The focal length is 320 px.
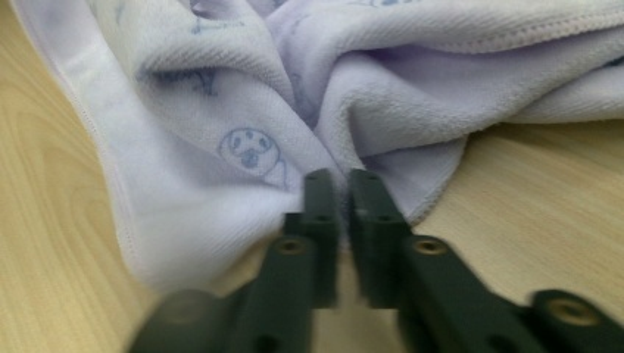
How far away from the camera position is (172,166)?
0.132 metres

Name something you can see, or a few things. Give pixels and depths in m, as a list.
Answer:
- towel (243, 111): 0.114 m

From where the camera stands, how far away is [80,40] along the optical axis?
20.0cm

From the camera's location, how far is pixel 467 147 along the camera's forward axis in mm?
127

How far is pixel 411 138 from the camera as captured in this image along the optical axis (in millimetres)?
106

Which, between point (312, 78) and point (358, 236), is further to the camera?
point (312, 78)

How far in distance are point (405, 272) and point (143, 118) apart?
0.147 m

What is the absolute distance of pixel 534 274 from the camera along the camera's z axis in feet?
0.349

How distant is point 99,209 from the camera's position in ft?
0.487

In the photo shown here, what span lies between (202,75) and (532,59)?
10.6 cm

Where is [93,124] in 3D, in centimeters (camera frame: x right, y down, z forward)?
(-11.5, -2.7, 16.8)

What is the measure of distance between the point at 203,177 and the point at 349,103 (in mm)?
64

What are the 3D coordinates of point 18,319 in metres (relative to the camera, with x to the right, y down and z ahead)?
(-0.120, 0.059, 0.130)

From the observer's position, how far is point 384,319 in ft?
0.355

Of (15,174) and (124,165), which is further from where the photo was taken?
(15,174)

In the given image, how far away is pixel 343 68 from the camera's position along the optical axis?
0.105m

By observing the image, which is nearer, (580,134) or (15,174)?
(580,134)

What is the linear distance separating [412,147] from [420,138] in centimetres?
1.0
